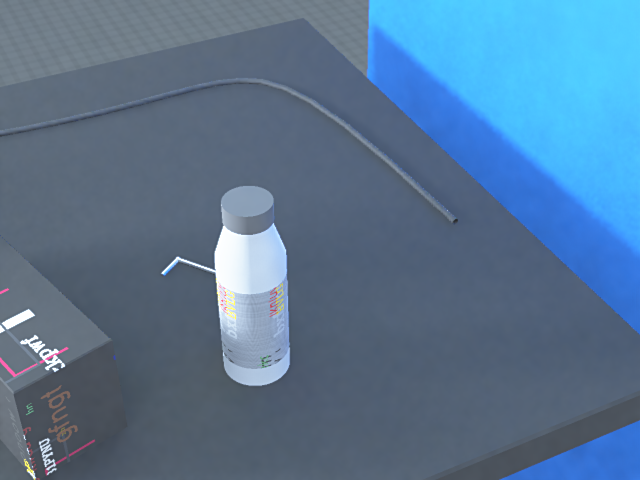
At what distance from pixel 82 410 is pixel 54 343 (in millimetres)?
44

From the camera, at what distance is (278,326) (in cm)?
64.7

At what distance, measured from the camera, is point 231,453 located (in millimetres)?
626

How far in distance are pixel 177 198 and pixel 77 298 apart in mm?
130

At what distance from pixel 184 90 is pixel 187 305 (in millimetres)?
285

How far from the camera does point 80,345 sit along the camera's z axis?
593mm

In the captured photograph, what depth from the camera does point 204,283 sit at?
29.40 inches

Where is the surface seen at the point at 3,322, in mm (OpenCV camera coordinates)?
(-181, 47, 608)

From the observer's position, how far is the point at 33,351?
0.589 m

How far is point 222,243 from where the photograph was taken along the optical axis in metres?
0.616

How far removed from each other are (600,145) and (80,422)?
44.8 cm

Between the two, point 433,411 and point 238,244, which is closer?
point 238,244

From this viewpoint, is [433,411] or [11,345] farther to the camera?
[433,411]

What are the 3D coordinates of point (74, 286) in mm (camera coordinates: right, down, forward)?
(-172, 33, 745)

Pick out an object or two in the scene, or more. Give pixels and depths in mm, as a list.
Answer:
- hex key (186, 263): 761 mm

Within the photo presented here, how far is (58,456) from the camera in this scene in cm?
61.2

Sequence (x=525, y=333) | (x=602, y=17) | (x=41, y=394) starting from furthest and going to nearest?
(x=602, y=17) > (x=525, y=333) > (x=41, y=394)

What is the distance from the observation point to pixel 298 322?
71.5cm
